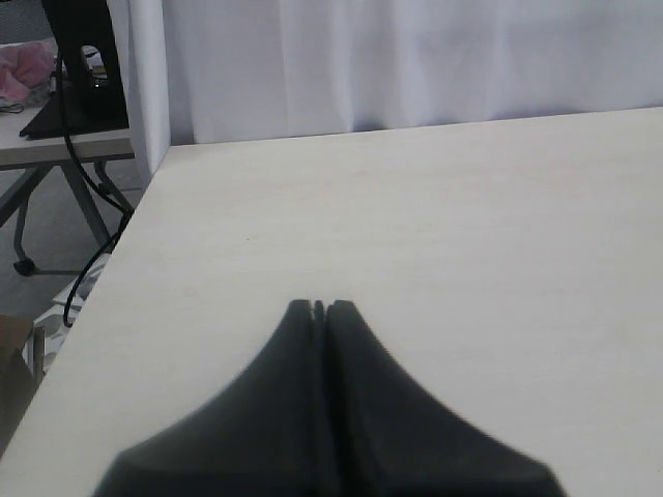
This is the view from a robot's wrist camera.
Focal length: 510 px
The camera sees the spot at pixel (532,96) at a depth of 69.6 centimeters.
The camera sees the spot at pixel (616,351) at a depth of 35.3 centimeters.
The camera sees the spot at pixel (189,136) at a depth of 69.5 centimeters.
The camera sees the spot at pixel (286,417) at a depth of 6.8 centimeters.
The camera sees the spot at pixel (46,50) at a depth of 97.2 centimeters.
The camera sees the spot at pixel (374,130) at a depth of 70.5 centimeters.
